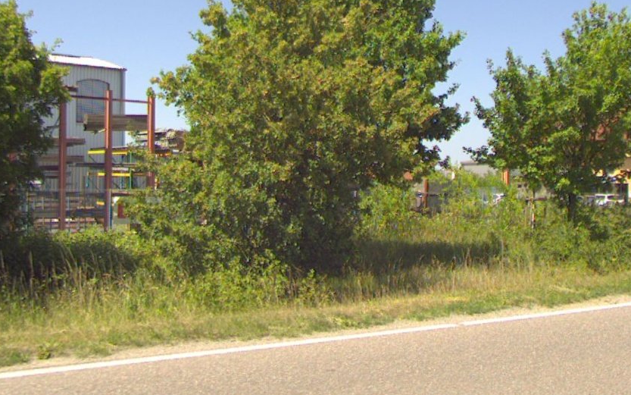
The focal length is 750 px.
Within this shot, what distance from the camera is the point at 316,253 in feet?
41.2

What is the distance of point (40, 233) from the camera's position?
1705 centimetres

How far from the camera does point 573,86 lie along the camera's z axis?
17854mm

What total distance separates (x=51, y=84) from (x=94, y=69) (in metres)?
28.4

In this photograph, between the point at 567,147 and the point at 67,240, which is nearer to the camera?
the point at 67,240

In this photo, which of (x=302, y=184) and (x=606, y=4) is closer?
(x=302, y=184)

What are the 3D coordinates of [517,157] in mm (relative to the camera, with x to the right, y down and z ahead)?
(5507, -1071, 20931)

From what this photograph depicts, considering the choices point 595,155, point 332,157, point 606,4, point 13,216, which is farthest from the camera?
point 606,4

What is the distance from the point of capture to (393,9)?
18.3 metres

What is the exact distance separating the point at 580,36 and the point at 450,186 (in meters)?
13.7

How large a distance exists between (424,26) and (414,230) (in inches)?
319

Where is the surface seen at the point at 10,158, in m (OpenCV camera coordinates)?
(-5.82, -0.70, 13.78)

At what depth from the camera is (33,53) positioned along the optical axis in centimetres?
1504

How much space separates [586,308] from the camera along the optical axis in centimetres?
875

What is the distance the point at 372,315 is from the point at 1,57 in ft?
30.1

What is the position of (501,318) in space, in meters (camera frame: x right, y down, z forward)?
(1.90, 1.19, 7.89)

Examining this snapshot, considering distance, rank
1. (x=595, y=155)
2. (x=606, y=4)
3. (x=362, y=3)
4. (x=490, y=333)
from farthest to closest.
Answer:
(x=606, y=4)
(x=595, y=155)
(x=362, y=3)
(x=490, y=333)

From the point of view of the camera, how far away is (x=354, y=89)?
1169 cm

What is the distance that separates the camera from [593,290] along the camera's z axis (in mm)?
10232

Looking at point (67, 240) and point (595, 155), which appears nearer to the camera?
point (67, 240)

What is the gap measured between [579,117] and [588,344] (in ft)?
44.2

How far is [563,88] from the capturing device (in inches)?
765

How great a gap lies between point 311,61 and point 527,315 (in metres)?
5.90
